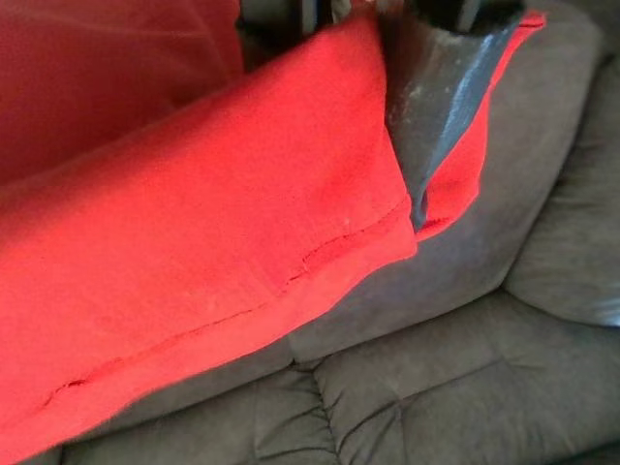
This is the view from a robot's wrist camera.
Operator: Say the depth of the spot at pixel 517,89.
Robot: approximately 470 mm
Operator: What is the depth value of the spot at pixel 527,196?
Robot: approximately 587 mm
Operator: Work out whether the spot at pixel 575,125 or the spot at pixel 185,266 is the more distant one.
Robot: the spot at pixel 575,125
Operator: Depth estimate for the spot at pixel 368,445, please.
Robot: approximately 719 mm
Operator: Need depth of the spot at pixel 550,112 from the camera.
Robot: approximately 500 mm
Operator: 700 mm: is the spot at pixel 545,56 farther than that from the camera?
Robot: no
